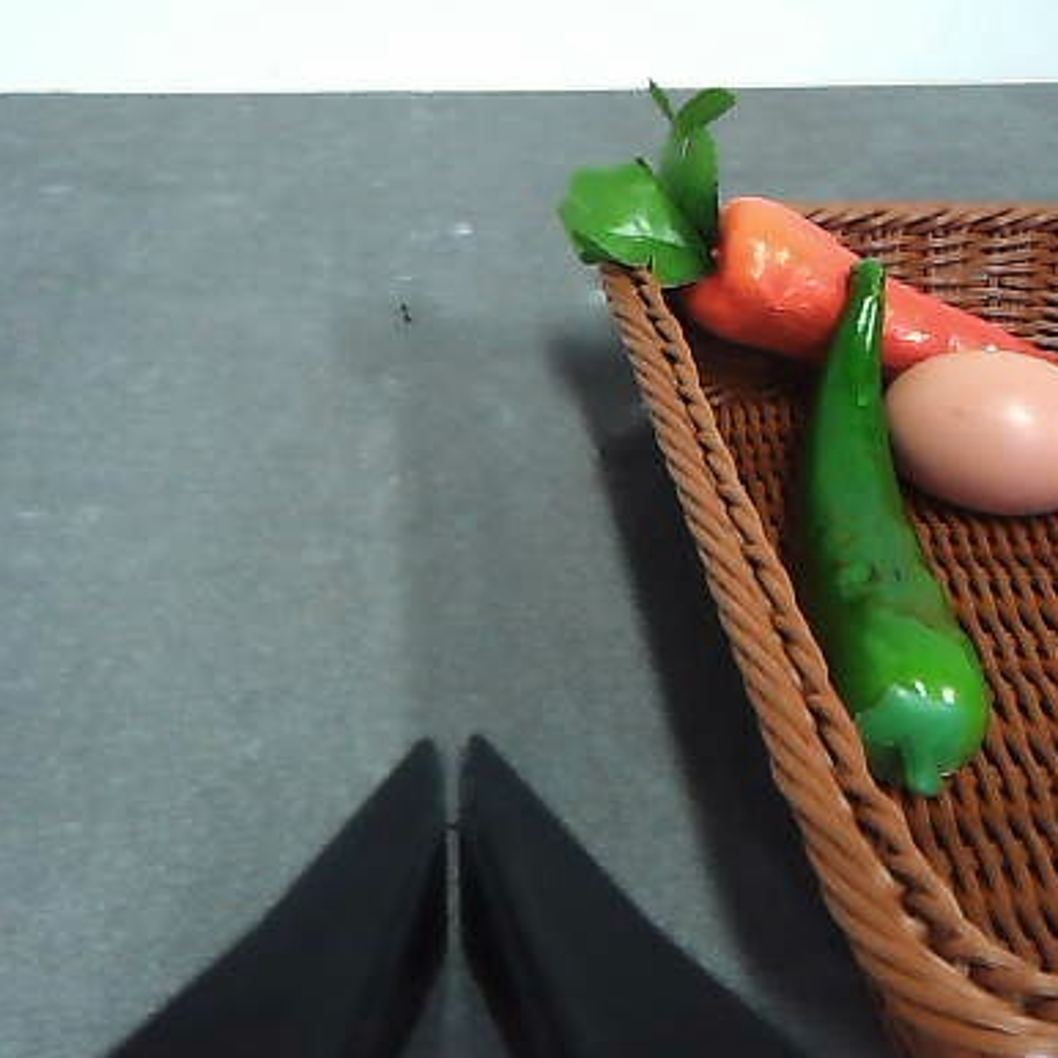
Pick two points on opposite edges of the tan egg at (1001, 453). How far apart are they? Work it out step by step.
Physical size ≈ 4.4 cm
Endpoints: (1001, 352), (1001, 513)
Size in the image = 513 - 352 = 161 px
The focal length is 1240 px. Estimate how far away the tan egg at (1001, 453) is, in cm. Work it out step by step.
Distance from the camera = focal length * physical size / size in the image = 1240 * 4.4 / 161 = 33.9 cm
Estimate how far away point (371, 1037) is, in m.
0.08
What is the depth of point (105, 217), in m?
0.55
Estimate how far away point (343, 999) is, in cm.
7.7
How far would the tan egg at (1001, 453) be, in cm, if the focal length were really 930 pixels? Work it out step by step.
Distance from the camera = focal length * physical size / size in the image = 930 * 4.4 / 161 = 25.4 cm
